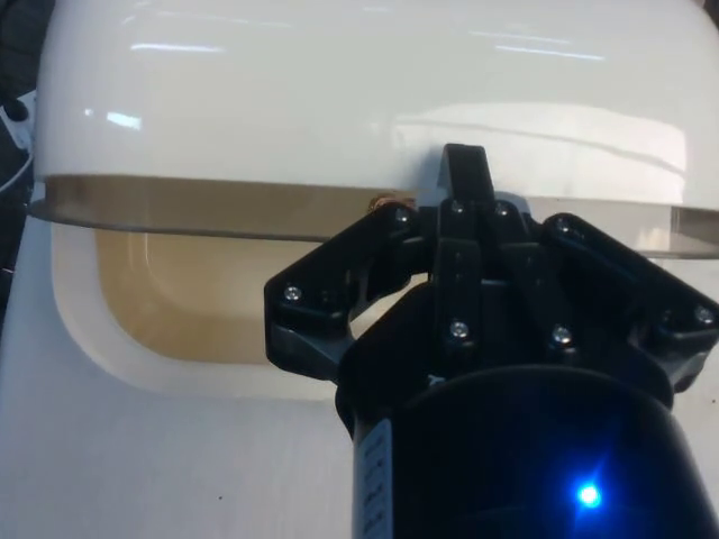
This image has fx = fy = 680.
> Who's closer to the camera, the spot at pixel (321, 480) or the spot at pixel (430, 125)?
The spot at pixel (430, 125)
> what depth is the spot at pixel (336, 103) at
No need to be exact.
About 28 centimetres
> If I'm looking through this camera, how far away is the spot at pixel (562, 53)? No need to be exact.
About 28 centimetres
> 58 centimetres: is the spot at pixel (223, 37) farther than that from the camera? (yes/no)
No
